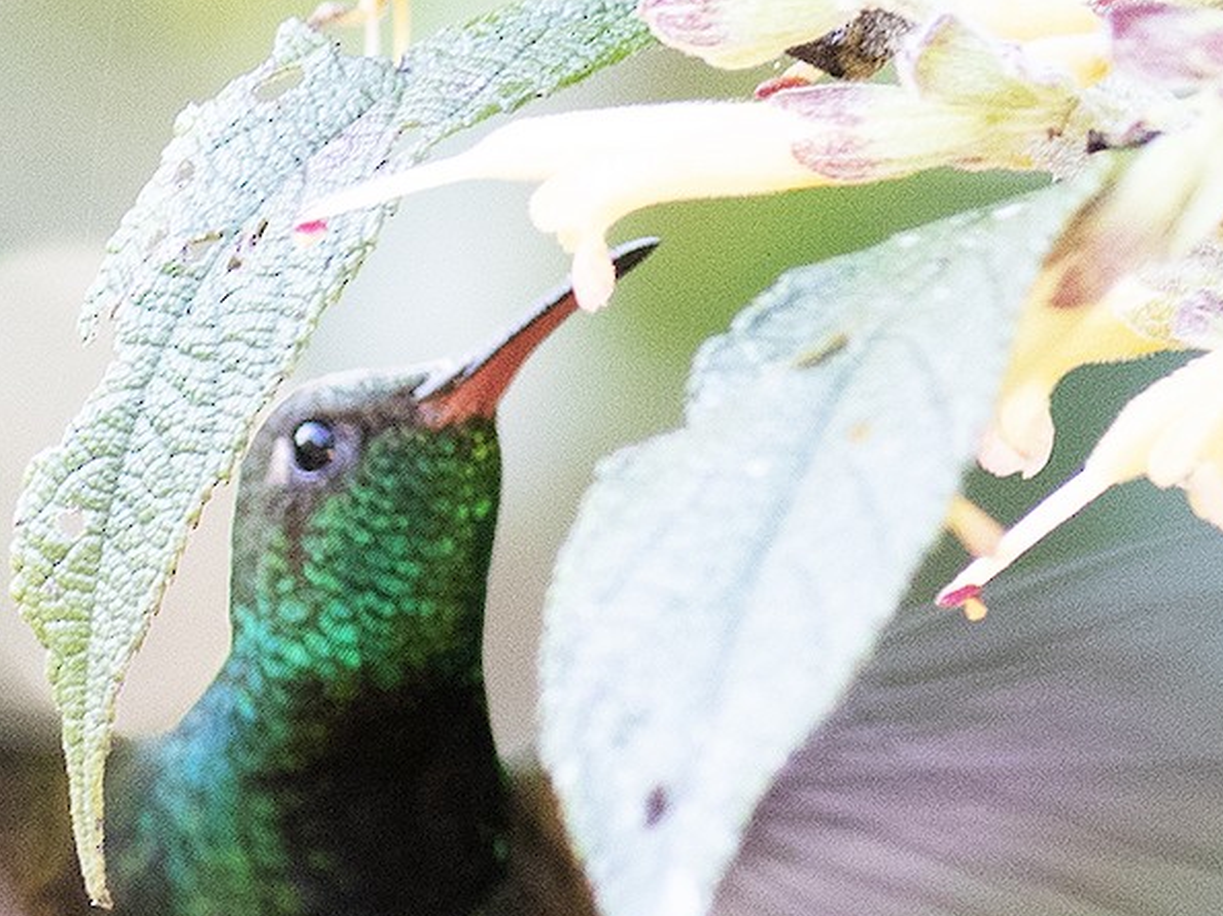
Prompt: How much does the cream flower bud @ (709, 157) measure along its longest side in centimeters?
Response: 3.8 cm.

Prompt: Length of the straight line joining the cream flower bud @ (709, 157) and the fuzzy green leaf @ (237, 311) in centimeters?
Response: 2.6 cm.

